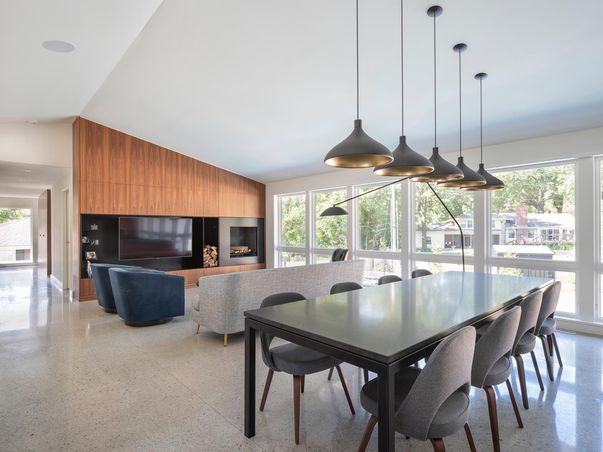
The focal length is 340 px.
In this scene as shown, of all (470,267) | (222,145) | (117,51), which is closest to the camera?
(117,51)

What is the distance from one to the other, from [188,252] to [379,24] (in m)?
6.01

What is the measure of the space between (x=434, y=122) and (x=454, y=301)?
2.66 metres

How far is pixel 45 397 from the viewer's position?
8.54 feet

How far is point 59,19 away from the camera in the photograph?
2895mm

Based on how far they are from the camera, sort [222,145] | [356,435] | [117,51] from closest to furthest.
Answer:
[356,435] → [117,51] → [222,145]

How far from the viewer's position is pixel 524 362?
328cm

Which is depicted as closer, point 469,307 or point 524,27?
point 469,307

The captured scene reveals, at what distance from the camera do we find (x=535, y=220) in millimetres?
4625

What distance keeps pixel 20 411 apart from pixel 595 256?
5856mm

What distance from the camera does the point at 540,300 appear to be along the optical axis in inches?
91.1

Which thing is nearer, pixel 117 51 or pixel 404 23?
pixel 404 23

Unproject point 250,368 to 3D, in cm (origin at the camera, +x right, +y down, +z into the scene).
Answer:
(-31, 87, 207)

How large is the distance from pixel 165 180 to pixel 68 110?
2020 millimetres

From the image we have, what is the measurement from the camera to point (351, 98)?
412 cm

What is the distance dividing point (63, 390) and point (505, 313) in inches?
126

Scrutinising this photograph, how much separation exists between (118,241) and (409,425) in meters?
6.50

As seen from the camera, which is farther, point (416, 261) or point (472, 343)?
point (416, 261)

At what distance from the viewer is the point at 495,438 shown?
186 cm

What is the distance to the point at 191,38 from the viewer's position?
3.44 m

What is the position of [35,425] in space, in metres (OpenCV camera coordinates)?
(-1.74, 1.31, 2.23)

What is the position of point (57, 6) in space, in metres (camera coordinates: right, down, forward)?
(-1.94, -1.74, 2.71)

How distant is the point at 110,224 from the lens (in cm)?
651
